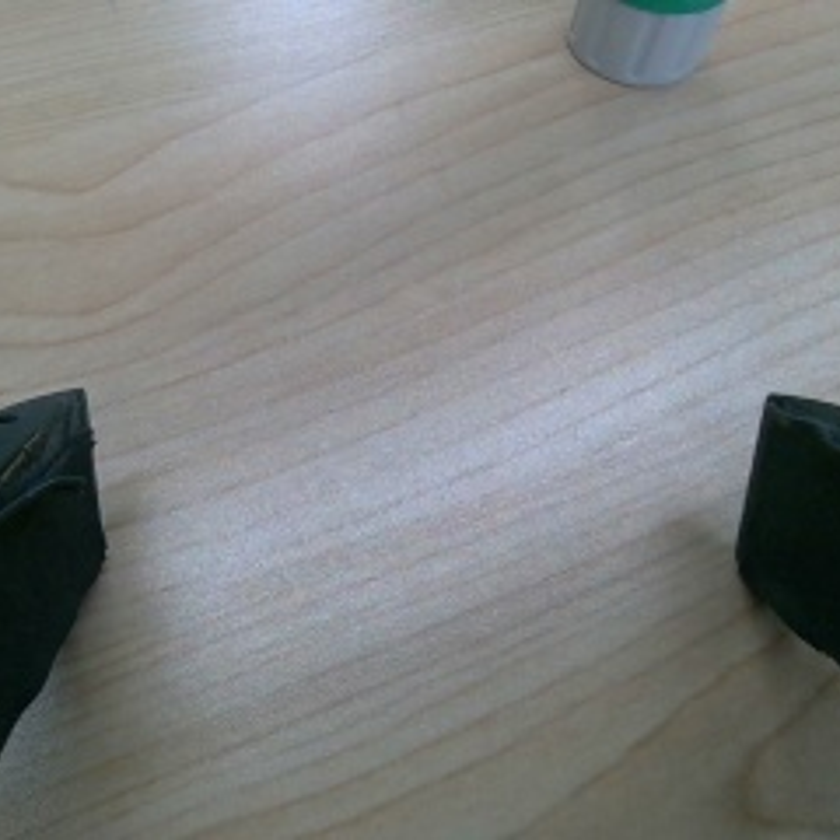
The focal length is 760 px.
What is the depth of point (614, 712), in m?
0.092
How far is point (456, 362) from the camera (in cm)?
11.3
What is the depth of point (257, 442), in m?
0.107
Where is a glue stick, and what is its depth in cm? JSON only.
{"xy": [645, 36], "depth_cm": 12.8}
